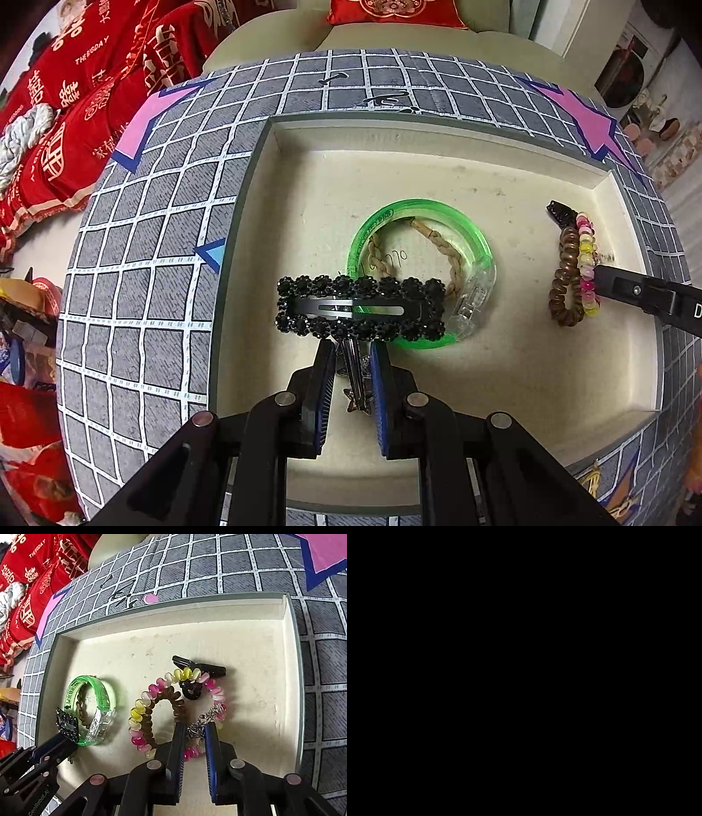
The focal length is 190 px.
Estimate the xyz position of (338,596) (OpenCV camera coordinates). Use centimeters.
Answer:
(15.6, -8.0, 11.4)

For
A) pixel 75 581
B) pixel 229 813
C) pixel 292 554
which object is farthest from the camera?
pixel 75 581

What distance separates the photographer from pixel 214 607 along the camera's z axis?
14.3 cm

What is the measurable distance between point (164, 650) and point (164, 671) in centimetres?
2.2

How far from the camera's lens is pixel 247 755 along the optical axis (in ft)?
0.392

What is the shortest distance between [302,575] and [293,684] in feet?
0.410

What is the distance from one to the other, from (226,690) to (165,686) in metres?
0.048

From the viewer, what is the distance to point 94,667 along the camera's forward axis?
21.6 cm

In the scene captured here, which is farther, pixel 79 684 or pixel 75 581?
pixel 75 581

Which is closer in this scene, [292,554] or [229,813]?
[229,813]

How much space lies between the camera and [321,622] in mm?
118

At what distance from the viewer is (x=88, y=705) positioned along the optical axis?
20.2 cm

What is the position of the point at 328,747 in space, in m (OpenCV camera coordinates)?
(0.113, 0.053, 0.094)

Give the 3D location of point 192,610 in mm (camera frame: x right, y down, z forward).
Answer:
(16, -56, 154)

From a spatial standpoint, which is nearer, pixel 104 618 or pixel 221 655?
pixel 221 655

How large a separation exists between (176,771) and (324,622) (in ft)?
0.531

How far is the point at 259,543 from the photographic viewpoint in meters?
0.171

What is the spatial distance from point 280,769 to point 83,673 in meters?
0.239

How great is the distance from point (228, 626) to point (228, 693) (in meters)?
0.059

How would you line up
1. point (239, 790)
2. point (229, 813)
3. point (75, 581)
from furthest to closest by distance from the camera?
point (75, 581) → point (229, 813) → point (239, 790)

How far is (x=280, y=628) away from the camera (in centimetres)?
13.4

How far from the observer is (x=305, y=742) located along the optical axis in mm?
104

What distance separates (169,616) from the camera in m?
0.168
